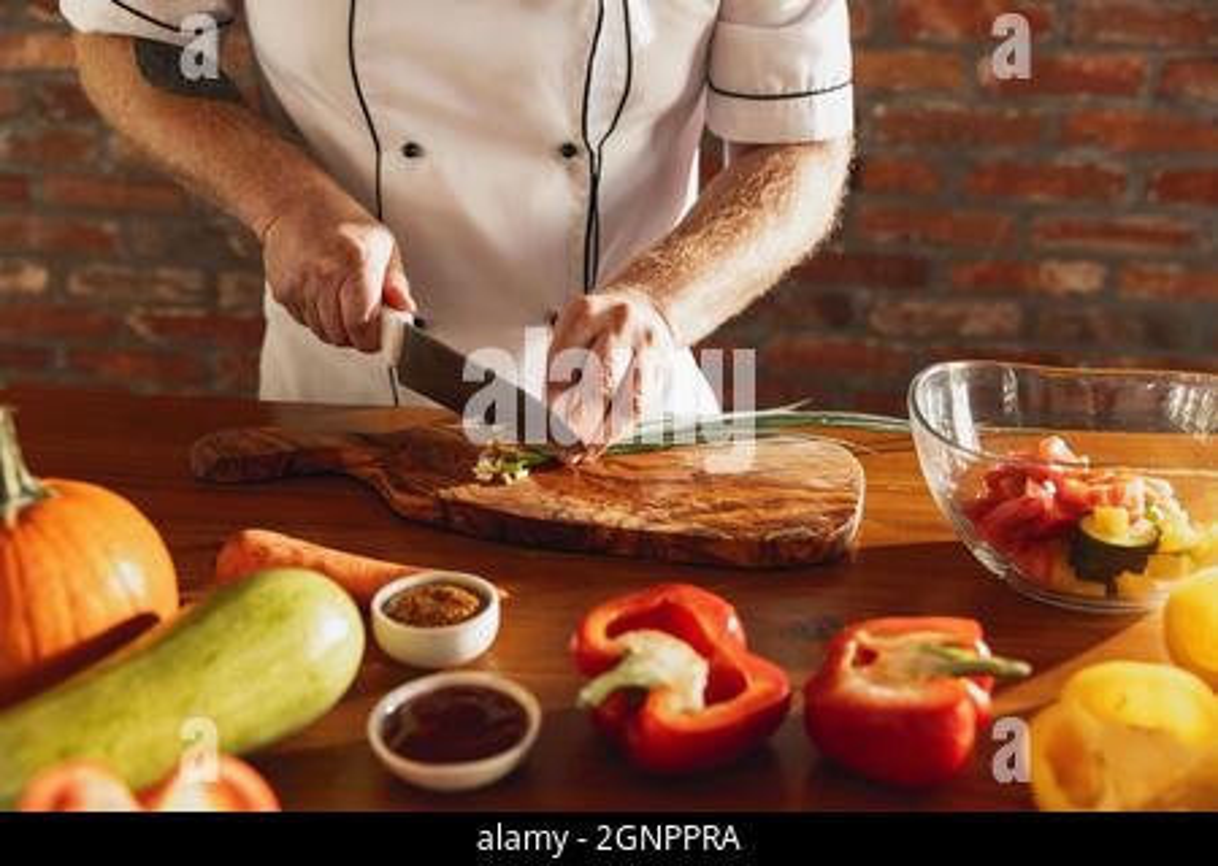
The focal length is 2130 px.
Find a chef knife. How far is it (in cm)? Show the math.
Location: (466, 385)
Endpoints: (382, 336), (569, 445)
Size in the image = sqrt((569 - 382)**2 + (445 - 336)**2) = 216 px
Physical size ~ 15.6 cm
Distance = focal length * physical size / size in the image = 2130 * 15.6 / 216 = 153.8 cm
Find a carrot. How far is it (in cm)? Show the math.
Location: (304, 556)
Endpoints: (220, 550), (423, 569)
Size in the image = sqrt((423 - 220)**2 + (569 - 550)**2) = 204 px
Physical size ~ 13.2 cm
Distance = focal length * physical size / size in the image = 2130 * 13.2 / 204 = 137.8 cm
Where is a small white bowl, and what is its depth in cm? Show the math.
Location: (453, 769)
Endpoints: (372, 742), (539, 726)
Size in the image = sqrt((539 - 372)**2 + (742 - 726)**2) = 168 px
Physical size ~ 9.4 cm
Distance = focal length * physical size / size in the image = 2130 * 9.4 / 168 = 119.2 cm
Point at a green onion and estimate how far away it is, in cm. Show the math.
Location: (686, 437)
Endpoints: (475, 469), (902, 420)
Size in the image = sqrt((902 - 475)**2 + (469 - 420)**2) = 430 px
Physical size ~ 32.5 cm
Distance = focal length * physical size / size in the image = 2130 * 32.5 / 430 = 161.0 cm
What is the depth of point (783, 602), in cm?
140.4
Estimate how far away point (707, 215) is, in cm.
173.1
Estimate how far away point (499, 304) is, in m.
1.801
